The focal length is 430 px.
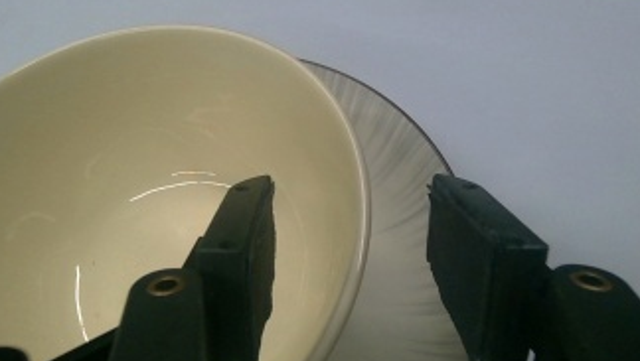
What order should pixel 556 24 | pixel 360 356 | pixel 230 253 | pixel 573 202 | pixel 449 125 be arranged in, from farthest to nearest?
pixel 556 24 → pixel 449 125 → pixel 573 202 → pixel 360 356 → pixel 230 253

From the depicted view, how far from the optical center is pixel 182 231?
0.158 meters

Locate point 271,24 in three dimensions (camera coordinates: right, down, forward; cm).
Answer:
(-2.6, -8.5, 23.3)

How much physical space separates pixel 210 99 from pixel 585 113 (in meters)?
0.161

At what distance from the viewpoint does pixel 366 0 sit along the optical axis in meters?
0.235

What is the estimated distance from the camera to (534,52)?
20.6 centimetres

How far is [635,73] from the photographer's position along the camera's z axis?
196 mm

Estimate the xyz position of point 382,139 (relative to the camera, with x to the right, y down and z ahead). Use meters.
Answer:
(0.023, -0.016, 0.160)

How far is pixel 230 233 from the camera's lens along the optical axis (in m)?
0.070

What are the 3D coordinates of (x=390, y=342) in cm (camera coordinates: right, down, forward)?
(2.4, 5.4, 14.5)

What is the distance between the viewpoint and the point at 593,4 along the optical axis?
21.8cm

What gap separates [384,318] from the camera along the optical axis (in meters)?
0.147

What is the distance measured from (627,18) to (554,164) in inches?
3.83

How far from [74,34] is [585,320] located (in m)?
0.279

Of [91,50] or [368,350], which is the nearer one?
[91,50]

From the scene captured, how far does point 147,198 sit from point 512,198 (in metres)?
0.142

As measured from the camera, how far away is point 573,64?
0.201 metres

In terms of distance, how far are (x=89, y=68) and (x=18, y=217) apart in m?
0.058

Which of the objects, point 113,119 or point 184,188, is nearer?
point 113,119

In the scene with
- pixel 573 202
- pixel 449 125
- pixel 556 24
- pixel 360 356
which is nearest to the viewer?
pixel 360 356

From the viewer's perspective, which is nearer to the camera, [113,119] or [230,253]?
[230,253]

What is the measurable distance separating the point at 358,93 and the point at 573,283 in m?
0.114

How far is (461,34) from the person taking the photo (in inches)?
8.49
